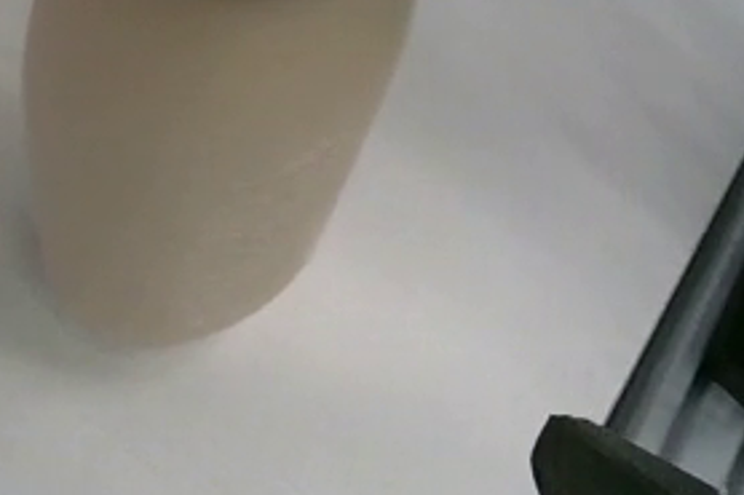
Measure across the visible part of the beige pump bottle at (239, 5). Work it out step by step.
Actual size ≈ 7.2 cm
Edges: (36, 5), (410, 5)
Size in the image = 410 - 36 = 374 px
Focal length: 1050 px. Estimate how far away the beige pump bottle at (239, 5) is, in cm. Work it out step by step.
Distance = focal length · actual size / size in the image = 1050 · 7.2 / 374 = 20.2 cm
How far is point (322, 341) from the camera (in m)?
0.34
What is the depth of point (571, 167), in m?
0.42
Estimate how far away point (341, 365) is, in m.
0.34
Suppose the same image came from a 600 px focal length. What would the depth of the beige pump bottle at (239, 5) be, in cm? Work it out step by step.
Distance = focal length · actual size / size in the image = 600 · 7.2 / 374 = 11.6 cm
